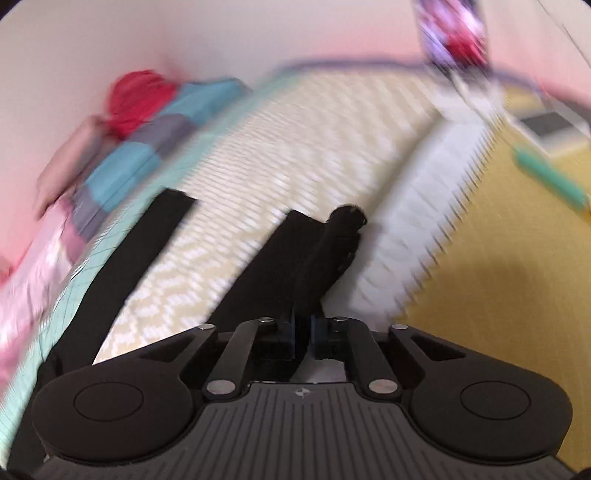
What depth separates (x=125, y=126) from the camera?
1.00 meters

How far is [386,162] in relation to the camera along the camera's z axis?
21.3 centimetres

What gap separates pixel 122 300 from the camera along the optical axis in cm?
24.6

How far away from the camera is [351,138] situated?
0.817ft

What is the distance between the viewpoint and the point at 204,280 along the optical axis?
212 mm

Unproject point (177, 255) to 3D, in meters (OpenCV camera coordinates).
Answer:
(-0.121, 0.016, 0.251)

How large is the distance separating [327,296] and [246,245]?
8.3 cm

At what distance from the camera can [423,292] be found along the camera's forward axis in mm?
139

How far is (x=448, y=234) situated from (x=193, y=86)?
120.7cm

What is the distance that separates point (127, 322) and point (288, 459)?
0.26m

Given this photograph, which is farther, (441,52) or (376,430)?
(441,52)

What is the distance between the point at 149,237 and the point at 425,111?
0.33m

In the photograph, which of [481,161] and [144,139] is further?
[144,139]

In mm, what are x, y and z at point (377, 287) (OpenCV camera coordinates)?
(43, 28, 152)

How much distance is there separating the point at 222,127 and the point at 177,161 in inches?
3.44

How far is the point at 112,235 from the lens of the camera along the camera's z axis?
342 millimetres

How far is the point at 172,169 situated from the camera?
1.247 feet

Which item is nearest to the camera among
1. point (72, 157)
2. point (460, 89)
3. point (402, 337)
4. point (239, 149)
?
point (402, 337)

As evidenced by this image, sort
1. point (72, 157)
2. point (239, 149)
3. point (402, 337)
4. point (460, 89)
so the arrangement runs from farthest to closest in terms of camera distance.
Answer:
1. point (72, 157)
2. point (239, 149)
3. point (460, 89)
4. point (402, 337)

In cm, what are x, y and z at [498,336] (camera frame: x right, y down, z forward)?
(10.0, 4.9, 10.8)

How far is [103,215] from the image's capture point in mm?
705
